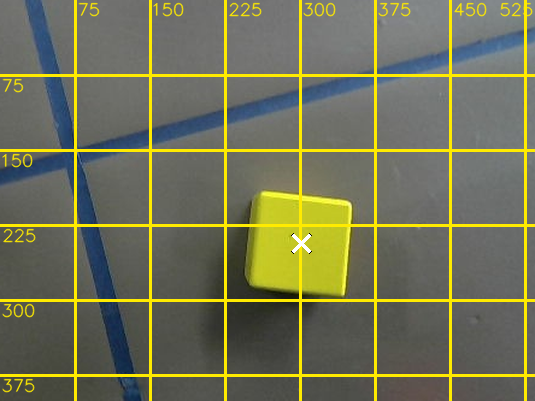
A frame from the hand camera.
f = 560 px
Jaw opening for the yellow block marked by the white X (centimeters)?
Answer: 5.3 centimetres
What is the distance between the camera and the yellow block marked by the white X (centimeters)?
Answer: 28.6 centimetres
